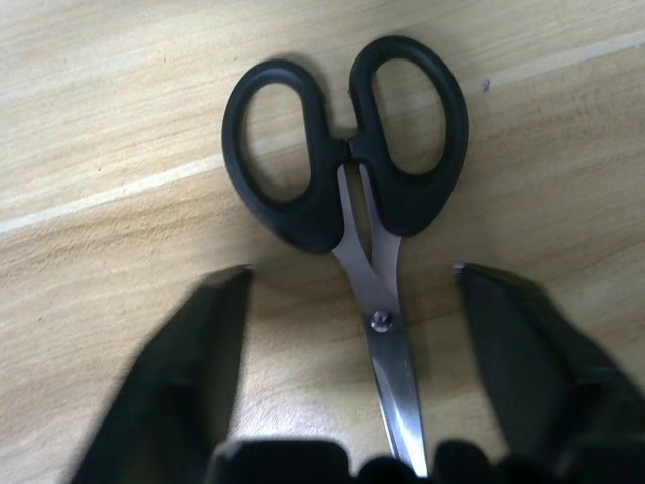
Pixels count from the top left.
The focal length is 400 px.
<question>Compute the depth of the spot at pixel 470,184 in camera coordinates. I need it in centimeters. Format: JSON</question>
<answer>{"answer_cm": 11.2}</answer>
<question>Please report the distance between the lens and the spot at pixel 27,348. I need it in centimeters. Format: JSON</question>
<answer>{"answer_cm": 11.6}</answer>
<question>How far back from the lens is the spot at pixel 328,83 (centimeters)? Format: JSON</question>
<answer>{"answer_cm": 11.6}</answer>
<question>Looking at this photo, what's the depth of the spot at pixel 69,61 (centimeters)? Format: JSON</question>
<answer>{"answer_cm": 12.2}</answer>
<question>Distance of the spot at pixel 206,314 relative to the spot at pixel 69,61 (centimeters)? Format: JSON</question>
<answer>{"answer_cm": 10.0}</answer>
